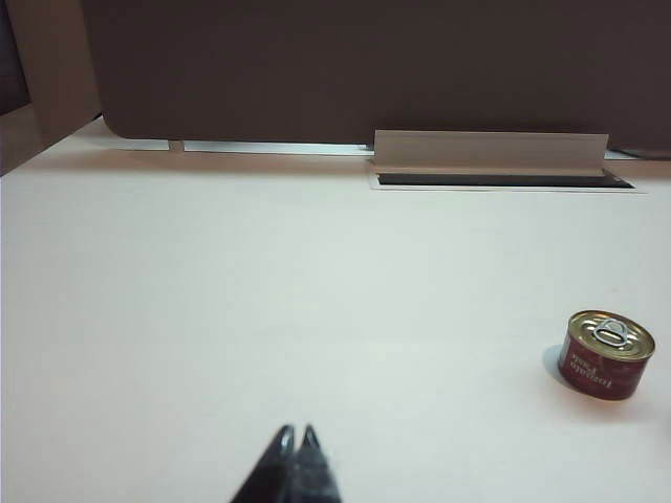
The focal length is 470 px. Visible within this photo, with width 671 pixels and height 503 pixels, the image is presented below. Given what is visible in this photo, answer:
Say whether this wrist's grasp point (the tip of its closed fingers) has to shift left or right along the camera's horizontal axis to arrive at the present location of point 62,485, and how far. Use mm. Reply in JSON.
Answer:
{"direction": "left", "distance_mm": 146}

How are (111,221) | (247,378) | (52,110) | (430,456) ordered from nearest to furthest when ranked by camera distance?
(430,456) → (247,378) → (111,221) → (52,110)

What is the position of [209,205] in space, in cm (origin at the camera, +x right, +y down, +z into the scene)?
(-17.4, -6.0, 61.2)

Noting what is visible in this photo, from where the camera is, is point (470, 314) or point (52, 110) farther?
point (52, 110)

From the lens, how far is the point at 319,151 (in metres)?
0.828

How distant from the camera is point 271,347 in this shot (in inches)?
14.54

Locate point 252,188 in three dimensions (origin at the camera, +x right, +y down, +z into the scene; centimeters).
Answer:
(-13.0, -9.1, 67.0)

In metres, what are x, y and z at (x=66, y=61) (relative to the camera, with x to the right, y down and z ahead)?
(-0.554, -0.382, 0.952)

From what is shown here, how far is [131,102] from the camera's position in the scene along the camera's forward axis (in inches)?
30.12

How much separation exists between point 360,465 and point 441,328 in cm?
15.0

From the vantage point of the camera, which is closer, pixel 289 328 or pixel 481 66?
pixel 289 328

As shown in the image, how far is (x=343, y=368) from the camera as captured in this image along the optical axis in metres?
0.351

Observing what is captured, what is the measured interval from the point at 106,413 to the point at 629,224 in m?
0.595

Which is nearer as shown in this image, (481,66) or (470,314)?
(470,314)

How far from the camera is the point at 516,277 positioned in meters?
0.474

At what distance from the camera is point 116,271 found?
46.2 cm

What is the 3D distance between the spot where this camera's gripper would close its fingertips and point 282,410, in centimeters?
23.1

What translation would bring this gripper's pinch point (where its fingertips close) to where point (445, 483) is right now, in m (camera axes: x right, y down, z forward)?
(0.066, 0.093, 0.175)

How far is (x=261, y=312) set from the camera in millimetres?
408

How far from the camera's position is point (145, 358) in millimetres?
354

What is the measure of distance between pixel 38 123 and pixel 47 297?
0.776 meters

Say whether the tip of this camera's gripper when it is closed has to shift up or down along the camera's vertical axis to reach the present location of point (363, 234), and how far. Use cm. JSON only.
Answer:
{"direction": "up", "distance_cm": 5.9}

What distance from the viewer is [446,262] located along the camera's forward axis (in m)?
0.494

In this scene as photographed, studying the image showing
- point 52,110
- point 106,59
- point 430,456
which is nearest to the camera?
point 430,456

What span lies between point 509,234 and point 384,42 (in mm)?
356

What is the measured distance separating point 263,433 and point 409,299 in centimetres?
18.8

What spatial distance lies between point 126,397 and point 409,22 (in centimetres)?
62.4
